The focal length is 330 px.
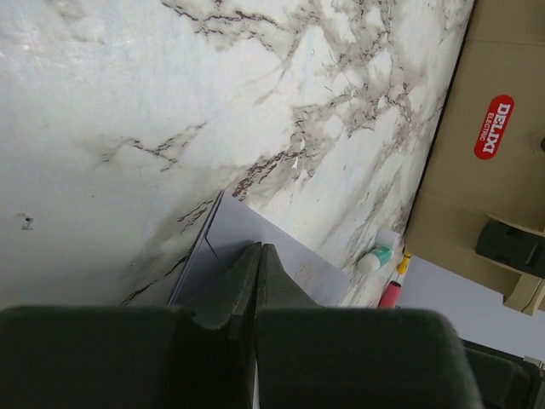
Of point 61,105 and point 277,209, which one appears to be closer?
point 61,105

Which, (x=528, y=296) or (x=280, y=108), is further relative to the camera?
(x=528, y=296)

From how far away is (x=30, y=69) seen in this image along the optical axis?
0.062 m

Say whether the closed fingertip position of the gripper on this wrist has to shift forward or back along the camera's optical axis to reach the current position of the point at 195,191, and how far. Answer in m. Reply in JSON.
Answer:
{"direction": "back", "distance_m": 0.040}

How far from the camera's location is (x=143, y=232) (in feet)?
0.317

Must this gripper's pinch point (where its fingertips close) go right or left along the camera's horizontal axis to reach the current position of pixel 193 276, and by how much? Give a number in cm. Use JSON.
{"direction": "left", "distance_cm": 2.3}

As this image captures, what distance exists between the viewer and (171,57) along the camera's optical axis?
0.086 meters

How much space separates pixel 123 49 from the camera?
0.075 meters

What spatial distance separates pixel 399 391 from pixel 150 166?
0.268 feet

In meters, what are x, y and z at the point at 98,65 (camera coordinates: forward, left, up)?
(0.072, 0.038, 0.031)

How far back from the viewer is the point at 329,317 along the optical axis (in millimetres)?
34

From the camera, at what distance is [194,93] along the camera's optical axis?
0.096 m

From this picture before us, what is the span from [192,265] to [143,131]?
5.3 cm

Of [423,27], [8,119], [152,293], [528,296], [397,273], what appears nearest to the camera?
[8,119]

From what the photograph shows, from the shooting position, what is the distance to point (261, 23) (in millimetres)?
109

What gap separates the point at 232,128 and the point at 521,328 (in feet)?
2.746

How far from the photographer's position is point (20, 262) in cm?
7.2

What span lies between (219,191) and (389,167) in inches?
9.30

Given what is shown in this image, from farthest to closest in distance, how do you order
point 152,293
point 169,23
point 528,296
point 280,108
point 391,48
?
1. point 528,296
2. point 391,48
3. point 280,108
4. point 152,293
5. point 169,23

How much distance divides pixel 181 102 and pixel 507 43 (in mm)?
447

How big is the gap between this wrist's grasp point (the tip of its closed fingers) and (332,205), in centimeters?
8.6

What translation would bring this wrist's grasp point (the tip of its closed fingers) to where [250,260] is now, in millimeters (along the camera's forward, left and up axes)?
(-30, 2, 0)

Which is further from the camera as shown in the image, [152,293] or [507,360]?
[507,360]

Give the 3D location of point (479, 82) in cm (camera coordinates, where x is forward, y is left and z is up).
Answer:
(41.2, -25.5, 15.8)

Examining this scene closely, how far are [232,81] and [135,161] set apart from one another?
4.1 cm

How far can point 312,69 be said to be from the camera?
144 mm

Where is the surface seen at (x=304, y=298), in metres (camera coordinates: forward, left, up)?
(0.086, -0.008, -0.023)
